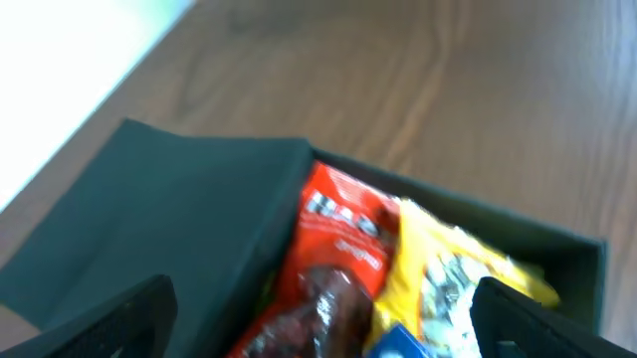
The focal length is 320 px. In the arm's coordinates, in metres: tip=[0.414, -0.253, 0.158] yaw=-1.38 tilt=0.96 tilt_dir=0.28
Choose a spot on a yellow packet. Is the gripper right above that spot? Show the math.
Yellow packet: at (443, 260)
Going straight down, the gripper lands at: (341, 323)
Offset right in the image ≈ 0.062 m
Offset up in the image ≈ 0.034 m
Image right, in the arm's axes = (cos(yaw), sin(yaw)) = (cos(-1.38), sin(-1.38)) = (0.190, -0.982)
Image up, in the arm's axes = (-sin(yaw), cos(yaw)) = (0.982, 0.190)
Move = offset right * image right + offset up * image up = 0.062 * (0.190, -0.982) + 0.034 * (0.982, 0.190) = (0.045, -0.054) m
New position = tip + move = (0.414, -0.253) + (0.045, -0.054) = (0.459, -0.307) m
Length of the move = sqrt(0.045^2 + (-0.054)^2) = 0.070 m
Lined up (within 0.02 m)? 0.070 >= 0.02, so no
